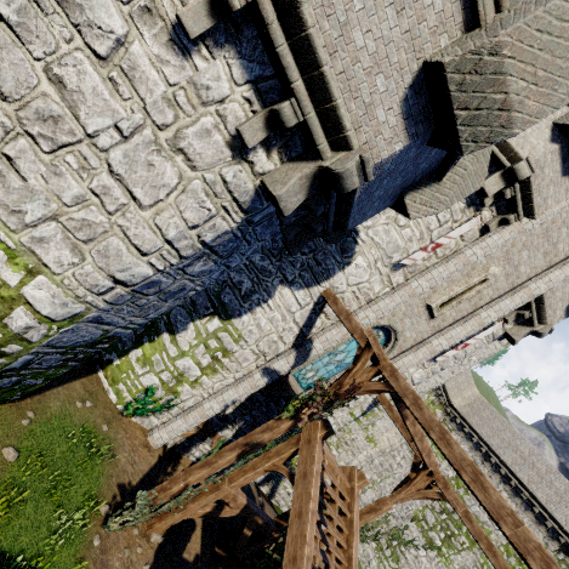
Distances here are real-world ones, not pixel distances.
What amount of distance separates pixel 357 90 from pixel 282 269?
7.55 m

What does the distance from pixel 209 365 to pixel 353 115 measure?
9.33 m

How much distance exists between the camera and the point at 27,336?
19.6 feet

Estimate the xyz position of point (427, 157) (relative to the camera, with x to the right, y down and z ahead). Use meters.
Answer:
(2.49, -2.26, 7.09)

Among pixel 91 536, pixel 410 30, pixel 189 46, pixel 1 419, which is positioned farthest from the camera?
pixel 91 536

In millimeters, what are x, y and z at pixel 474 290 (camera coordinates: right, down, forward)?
(6519, 192, 14248)

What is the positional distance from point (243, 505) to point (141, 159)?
32.5 feet

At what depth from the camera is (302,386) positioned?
14.5 meters

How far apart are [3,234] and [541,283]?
16085 millimetres

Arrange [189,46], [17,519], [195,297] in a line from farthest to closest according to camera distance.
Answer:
1. [195,297]
2. [17,519]
3. [189,46]

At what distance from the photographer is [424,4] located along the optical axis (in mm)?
4961

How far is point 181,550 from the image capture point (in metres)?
11.1

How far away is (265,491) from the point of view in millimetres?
20243

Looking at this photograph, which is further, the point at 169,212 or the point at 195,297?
the point at 195,297

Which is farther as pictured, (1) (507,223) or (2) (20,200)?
(1) (507,223)

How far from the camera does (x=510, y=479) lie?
3200 centimetres

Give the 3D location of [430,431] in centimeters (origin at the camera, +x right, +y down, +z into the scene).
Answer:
(279, 286, 799)

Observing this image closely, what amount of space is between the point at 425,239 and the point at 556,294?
6.18 metres

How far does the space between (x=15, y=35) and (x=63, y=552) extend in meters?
9.16

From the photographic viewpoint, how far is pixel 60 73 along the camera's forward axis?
14.5 ft

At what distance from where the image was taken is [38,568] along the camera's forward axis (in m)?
6.95

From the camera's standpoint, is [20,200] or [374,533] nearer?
[20,200]

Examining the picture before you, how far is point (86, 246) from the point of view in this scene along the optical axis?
217 inches
